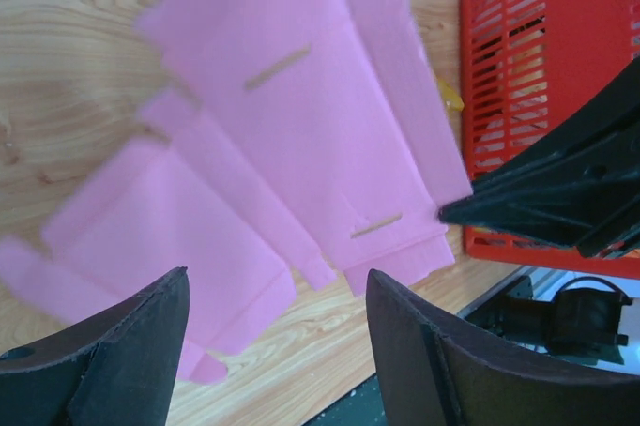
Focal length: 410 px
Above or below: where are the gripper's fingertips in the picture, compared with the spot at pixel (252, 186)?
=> Below.
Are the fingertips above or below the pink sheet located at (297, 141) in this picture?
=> Below.
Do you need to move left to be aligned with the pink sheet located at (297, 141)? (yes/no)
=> No.
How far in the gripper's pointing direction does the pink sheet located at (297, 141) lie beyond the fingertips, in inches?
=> Roughly 3 in.
